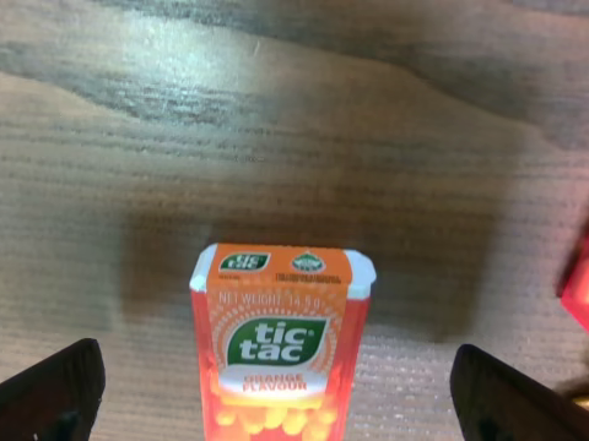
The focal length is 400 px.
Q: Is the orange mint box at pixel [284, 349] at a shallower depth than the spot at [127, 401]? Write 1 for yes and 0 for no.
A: 1
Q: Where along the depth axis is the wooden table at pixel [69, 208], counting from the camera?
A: ~8.9 cm.
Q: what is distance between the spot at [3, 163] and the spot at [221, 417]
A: ~7.9 cm.
